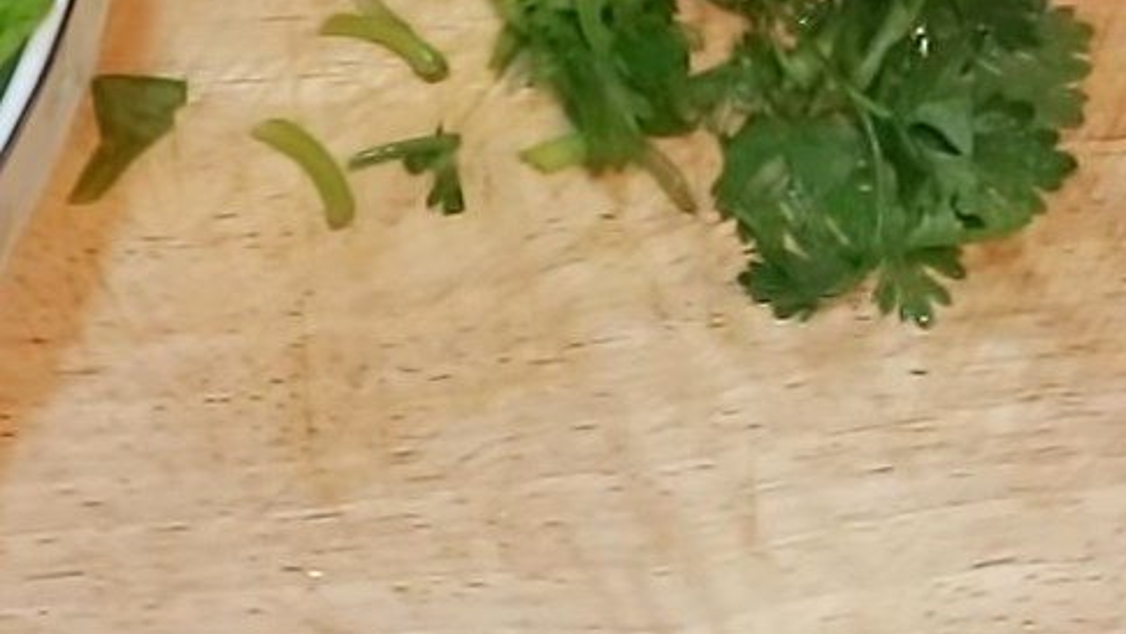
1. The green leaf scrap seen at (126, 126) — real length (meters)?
0.02
